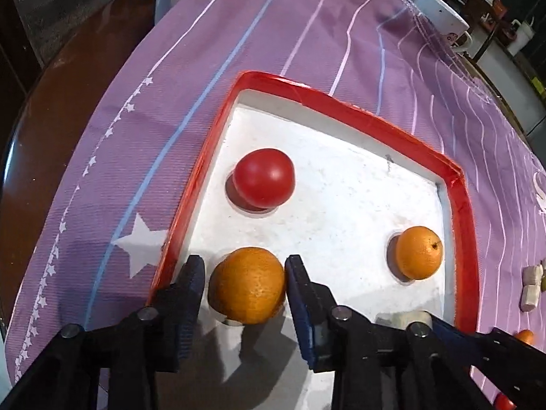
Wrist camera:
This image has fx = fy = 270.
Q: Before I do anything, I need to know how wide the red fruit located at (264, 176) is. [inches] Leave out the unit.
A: 1.2
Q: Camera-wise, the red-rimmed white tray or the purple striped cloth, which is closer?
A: red-rimmed white tray
